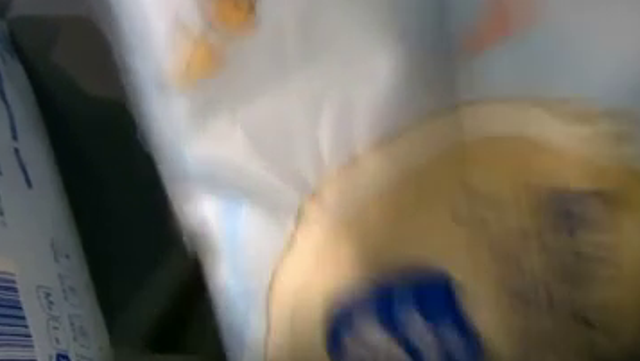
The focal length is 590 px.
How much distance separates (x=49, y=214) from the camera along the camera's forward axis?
191 millimetres

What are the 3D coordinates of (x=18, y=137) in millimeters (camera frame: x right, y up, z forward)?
(-92, 13, 195)

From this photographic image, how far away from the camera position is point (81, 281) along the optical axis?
197 mm

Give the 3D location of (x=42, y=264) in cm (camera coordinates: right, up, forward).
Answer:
(-7.6, -2.3, 17.2)

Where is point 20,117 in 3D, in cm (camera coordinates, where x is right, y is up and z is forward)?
(-9.6, 2.0, 20.3)

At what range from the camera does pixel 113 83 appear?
265 millimetres

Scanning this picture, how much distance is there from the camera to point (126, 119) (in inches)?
10.17

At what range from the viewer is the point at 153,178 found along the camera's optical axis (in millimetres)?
247

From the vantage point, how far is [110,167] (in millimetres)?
252

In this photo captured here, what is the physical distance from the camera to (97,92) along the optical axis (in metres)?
0.265

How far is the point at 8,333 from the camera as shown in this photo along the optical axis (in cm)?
14.5

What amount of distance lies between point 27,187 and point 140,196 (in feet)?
0.206

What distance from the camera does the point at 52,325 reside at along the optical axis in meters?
0.163
